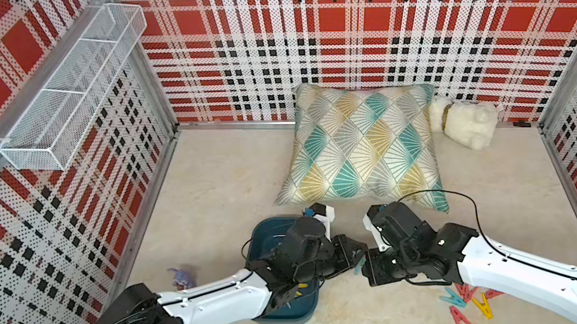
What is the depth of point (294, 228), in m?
0.663
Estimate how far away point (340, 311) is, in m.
0.868
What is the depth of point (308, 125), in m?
1.065
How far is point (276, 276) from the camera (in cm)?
66.0
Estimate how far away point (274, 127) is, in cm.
130.8
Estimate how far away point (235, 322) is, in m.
0.567
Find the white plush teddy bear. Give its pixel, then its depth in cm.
(464, 126), 112.5 cm
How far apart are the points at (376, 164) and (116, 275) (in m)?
0.700
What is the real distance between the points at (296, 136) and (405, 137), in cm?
29.4
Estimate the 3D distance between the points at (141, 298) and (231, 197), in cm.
61.7
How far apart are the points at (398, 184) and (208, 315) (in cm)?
55.6
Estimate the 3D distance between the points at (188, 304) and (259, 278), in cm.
14.7
